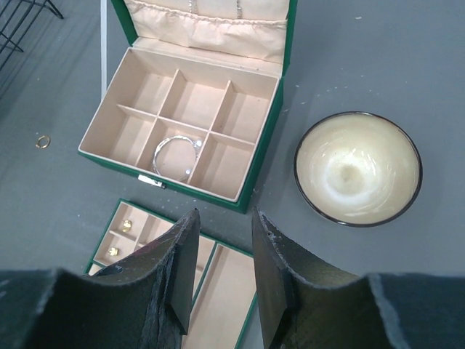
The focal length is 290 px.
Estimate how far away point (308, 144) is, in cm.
32.5
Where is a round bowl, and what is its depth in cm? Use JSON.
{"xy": [359, 170], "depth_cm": 35.2}
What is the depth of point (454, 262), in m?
0.32
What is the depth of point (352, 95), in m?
0.40
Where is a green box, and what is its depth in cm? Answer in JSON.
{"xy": [213, 97], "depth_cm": 42.3}
